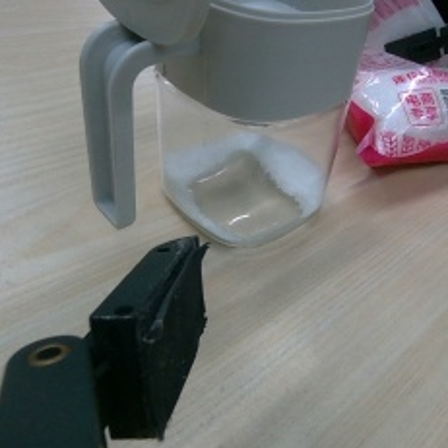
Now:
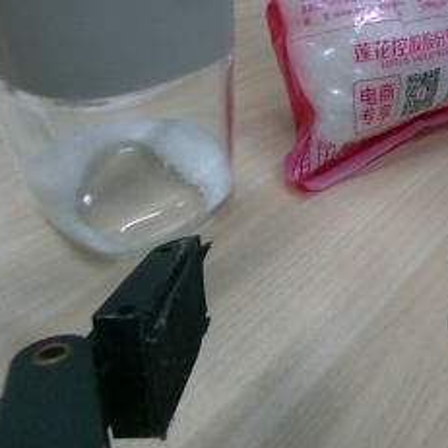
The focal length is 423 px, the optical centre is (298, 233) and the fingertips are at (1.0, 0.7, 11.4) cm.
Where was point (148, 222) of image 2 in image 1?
[251, 219]
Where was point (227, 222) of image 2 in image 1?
[318, 227]
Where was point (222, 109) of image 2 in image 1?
[331, 140]
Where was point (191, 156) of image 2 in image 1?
[289, 171]
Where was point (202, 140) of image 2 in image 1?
[303, 160]
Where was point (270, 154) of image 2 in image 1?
[352, 173]
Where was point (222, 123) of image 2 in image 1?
[328, 150]
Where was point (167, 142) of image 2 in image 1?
[271, 158]
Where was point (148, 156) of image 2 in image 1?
[254, 167]
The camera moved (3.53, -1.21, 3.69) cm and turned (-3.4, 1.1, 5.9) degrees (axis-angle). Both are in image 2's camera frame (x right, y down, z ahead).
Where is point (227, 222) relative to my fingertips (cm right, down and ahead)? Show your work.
Match in image 1: (318, 227)
Lens distortion: small
Corrected for the turn = (318, 227) rotated by (3.4, -1.1, -5.9) degrees = (308, 200)
Shift in x = 308 − 227 = 81 px
Pixels from centre = 308 − 298 = 10 px
Depth = (focal length × move right − pixels from centre × move ahead) / shift = (423 × 3.53 − 10 × 3.69) / 81 = (1493.19 − 36.9) / 81 = 1456.29 / 81 = 18.0 cm
Right of the camera = (x − centre x) × depth / focal length = (227 − 298) × 18.0 / 423 = -3.0 cm
Down from the camera = (y − centre y) × depth / focal length = (222 − 233) × 18.0 / 423 = -0.5 cm
From the fingertips = (right, down, depth) − fingertips = (-3.0, -0.5, 18.0) − (1.0, 0.7, 11.4) = (-4.0, -1.2, 6.6) cm
If I closed now, would that point be between the fingertips? no
